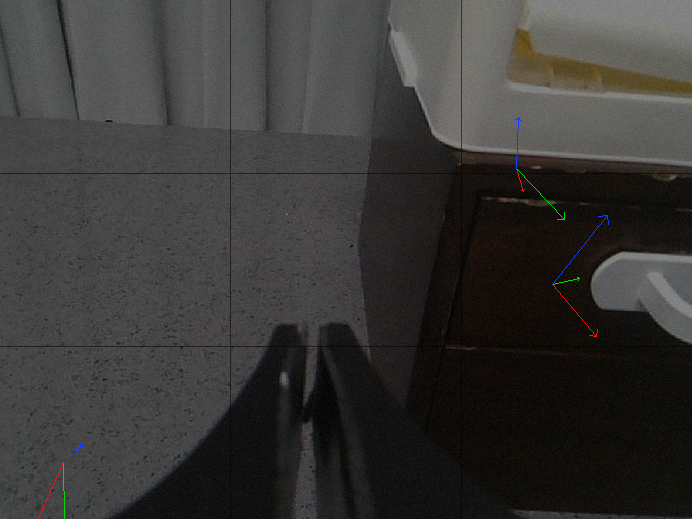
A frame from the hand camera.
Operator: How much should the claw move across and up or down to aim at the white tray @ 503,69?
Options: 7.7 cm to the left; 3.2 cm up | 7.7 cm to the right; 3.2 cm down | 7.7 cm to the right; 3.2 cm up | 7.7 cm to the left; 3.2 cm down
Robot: 7.7 cm to the right; 3.2 cm up
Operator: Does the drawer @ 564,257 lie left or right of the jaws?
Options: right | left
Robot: right
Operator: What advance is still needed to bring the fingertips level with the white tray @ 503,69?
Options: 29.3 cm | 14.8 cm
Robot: 14.8 cm
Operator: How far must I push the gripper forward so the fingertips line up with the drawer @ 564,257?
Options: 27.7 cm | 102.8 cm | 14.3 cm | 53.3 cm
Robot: 14.3 cm
